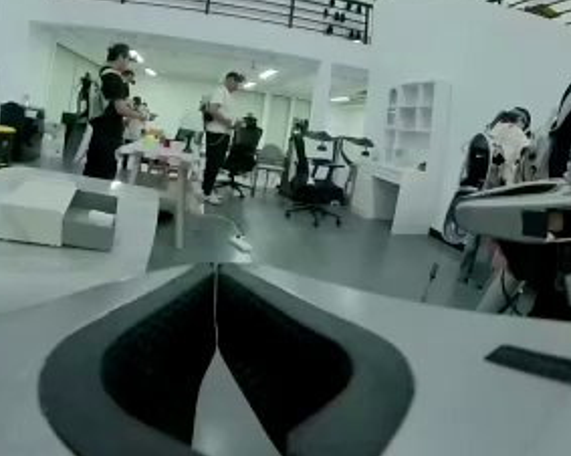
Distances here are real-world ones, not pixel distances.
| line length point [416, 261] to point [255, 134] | 2.70 m |
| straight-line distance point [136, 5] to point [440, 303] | 5.32 m |
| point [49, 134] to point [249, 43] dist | 3.71 m |
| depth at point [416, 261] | 3.01 m |
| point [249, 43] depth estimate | 4.17 m |
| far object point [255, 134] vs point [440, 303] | point [255, 134] |
